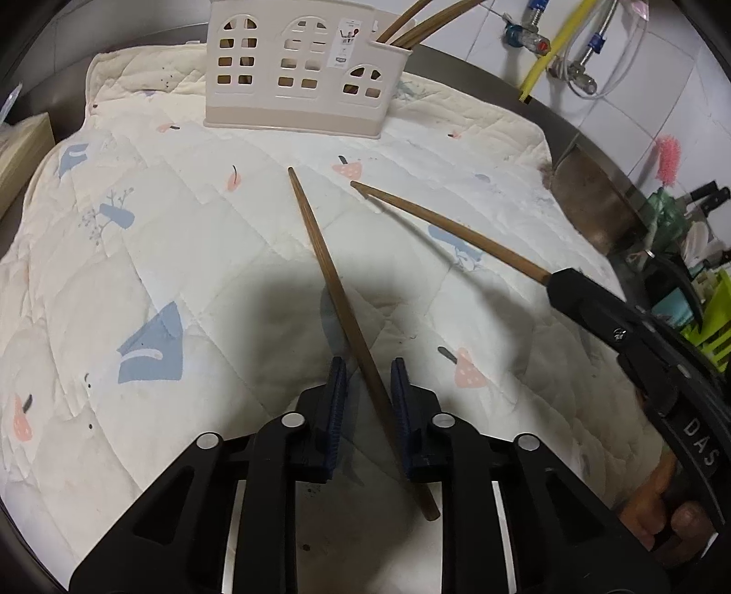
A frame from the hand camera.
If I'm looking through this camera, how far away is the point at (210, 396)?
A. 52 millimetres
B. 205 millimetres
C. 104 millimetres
C.
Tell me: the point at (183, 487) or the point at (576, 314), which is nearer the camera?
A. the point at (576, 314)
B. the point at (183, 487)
B.
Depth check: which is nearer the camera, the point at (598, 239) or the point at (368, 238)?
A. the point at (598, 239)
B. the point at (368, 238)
B.
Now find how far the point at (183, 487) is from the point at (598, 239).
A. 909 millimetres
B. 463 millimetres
B.
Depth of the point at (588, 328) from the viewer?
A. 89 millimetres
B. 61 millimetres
A.
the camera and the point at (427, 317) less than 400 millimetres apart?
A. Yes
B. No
A.
